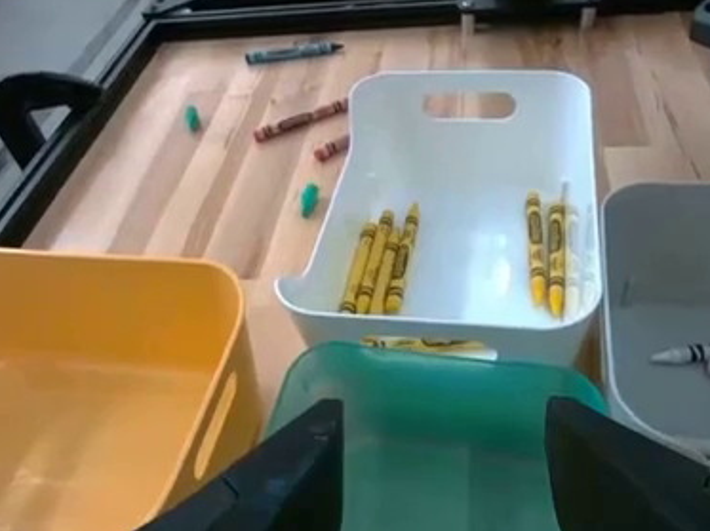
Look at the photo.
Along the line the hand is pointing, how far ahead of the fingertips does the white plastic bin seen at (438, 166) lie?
Approximately 31.9 cm.
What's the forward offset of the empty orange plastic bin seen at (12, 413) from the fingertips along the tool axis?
It's 20.1 cm.
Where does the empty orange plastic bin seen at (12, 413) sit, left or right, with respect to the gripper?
Left for the empty orange plastic bin seen at (12, 413).
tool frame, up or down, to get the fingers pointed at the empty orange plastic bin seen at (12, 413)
In the tool frame, pointing straight at the empty orange plastic bin seen at (12, 413) requires the gripper to move down.
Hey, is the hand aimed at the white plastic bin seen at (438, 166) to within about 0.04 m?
yes
